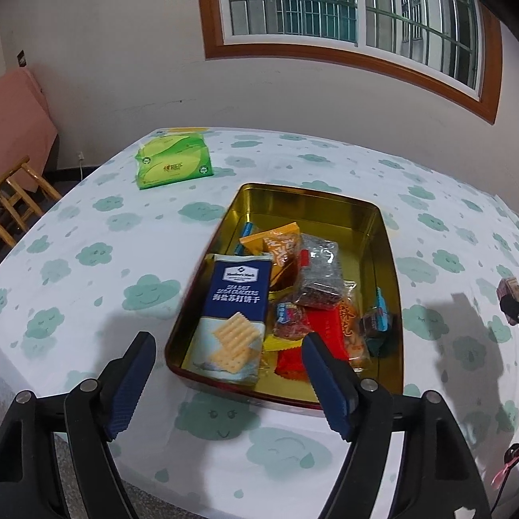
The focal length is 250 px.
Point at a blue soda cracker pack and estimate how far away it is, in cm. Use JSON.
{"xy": [226, 345], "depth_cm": 17.6}
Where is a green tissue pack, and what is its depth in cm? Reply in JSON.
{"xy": [175, 157], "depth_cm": 37.7}
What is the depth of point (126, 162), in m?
0.50
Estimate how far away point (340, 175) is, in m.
0.39
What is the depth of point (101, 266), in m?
0.29
